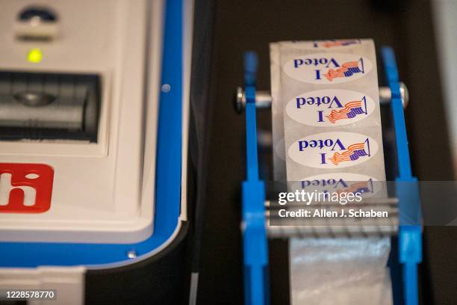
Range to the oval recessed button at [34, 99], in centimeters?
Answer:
46.6 cm.
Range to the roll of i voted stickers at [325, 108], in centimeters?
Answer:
47.1 cm.
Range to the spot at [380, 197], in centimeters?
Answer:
45.0 cm.
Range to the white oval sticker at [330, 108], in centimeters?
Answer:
47.1 cm.
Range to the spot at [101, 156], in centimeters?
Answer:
46.0 cm.
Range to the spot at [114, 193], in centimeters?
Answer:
44.9 cm.
